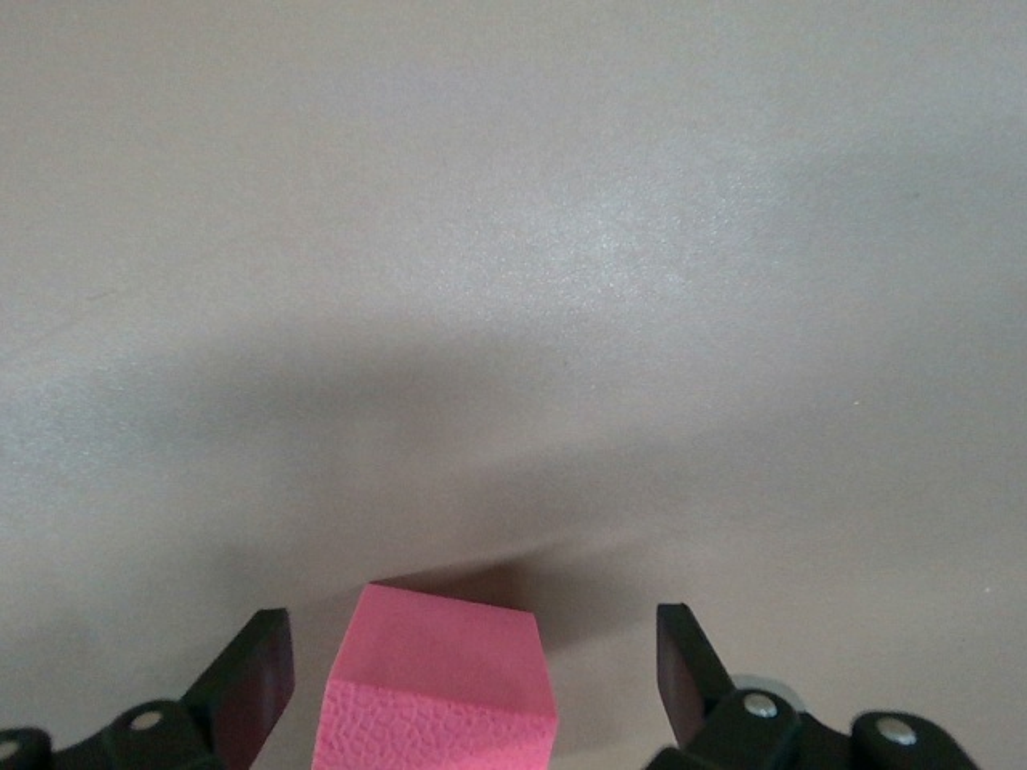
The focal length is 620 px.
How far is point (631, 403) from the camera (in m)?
0.21
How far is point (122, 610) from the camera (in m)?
0.21
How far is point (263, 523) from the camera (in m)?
0.21
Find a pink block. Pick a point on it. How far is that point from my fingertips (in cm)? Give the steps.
Where the fingertips would meet: pixel (476, 613), depth ≈ 16.4 cm
Pink block: pixel (440, 680), depth ≈ 16.1 cm
Ahead = object depth - fingertip depth = 16.1 - 16.4 = -0.3 cm
Right of the fingertips ≈ -0.9 cm
Down from the fingertips ≈ 1.7 cm
Distance = √(ahead² + right² + down²) = √((-0.3)² + (-0.9)² + 1.7²) = 1.9 cm
